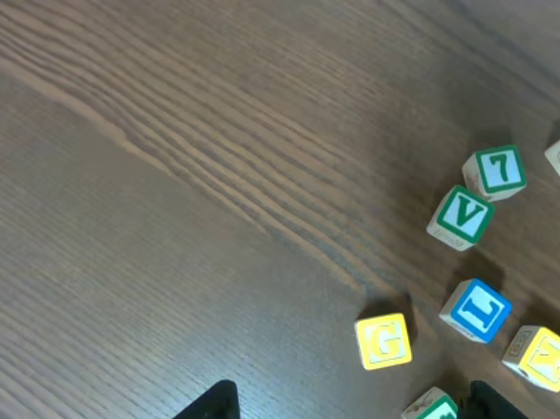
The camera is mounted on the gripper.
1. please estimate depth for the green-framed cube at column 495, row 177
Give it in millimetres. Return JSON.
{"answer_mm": 293}
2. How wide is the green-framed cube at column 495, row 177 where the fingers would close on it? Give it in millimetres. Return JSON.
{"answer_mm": 37}
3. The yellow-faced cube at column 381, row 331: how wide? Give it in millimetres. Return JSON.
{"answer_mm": 30}
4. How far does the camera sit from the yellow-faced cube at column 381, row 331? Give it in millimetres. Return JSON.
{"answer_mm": 276}
